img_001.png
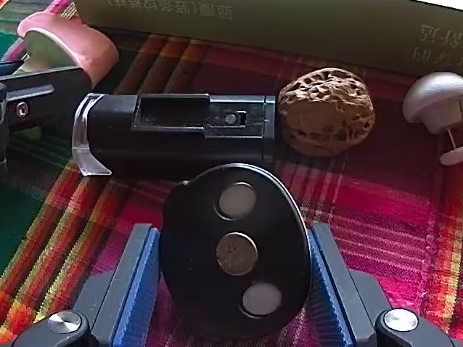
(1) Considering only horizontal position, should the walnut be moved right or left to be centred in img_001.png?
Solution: Left
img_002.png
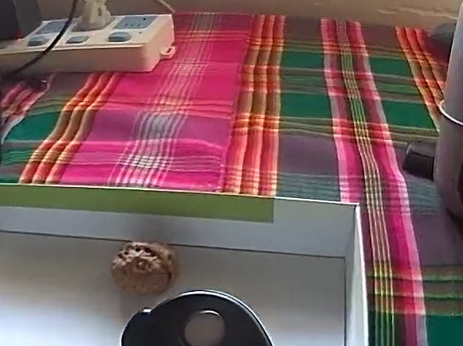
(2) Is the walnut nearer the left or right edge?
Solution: Left
